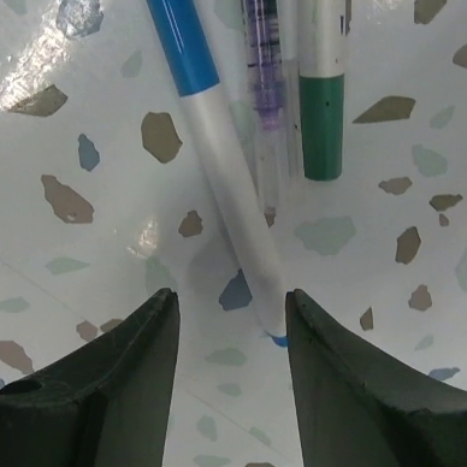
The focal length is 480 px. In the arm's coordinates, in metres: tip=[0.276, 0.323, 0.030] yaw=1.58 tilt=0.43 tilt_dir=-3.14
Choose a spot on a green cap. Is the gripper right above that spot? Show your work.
Green cap: at (323, 94)
Going straight down, the gripper lands at: (230, 269)
Error right in the picture ≈ 0.027 m
Error up in the picture ≈ 0.061 m
Picture right, in the arm's axes = (cos(yaw), sin(yaw)) = (cos(1.58), sin(1.58)) = (-0.009, 1.000)
Picture up, in the arm's axes = (-sin(yaw), cos(yaw)) = (-1.000, -0.009)
Move = error right * picture right + error up * picture up = 0.027 * (-0.009, 1.000) + 0.061 * (-1.000, -0.009) = (-0.061, 0.026) m
Goal = tip + move = (0.276, 0.323) + (-0.061, 0.026) = (0.215, 0.349) m
Distance to move = sqrt((-0.061)^2 + 0.026^2) = 0.066 m
Lined up (within 0.02 m)? 0.066 >= 0.02, so no
